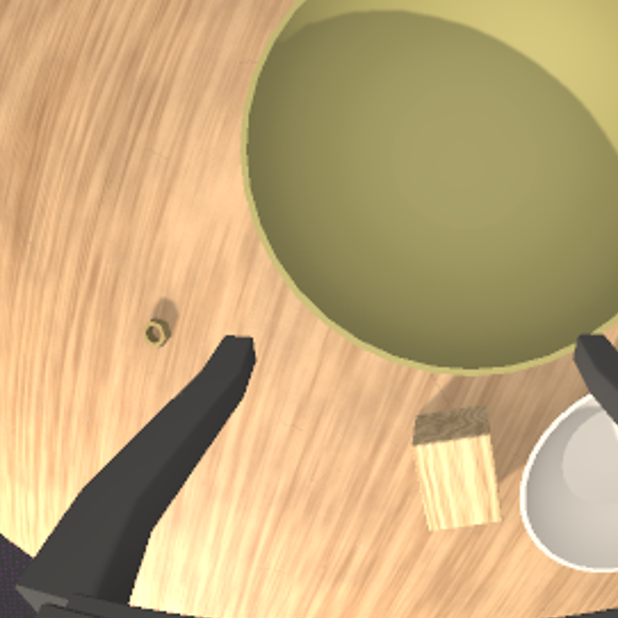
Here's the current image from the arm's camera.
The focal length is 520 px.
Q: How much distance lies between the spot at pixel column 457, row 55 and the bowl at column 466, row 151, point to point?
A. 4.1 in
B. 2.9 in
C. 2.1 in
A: C
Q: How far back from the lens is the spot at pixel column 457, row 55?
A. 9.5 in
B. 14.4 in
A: A
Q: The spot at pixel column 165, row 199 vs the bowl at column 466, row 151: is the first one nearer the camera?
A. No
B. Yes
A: A
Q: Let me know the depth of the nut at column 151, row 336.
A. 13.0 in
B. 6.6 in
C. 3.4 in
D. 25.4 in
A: A
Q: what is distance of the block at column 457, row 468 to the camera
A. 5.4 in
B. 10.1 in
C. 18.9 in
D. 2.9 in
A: B
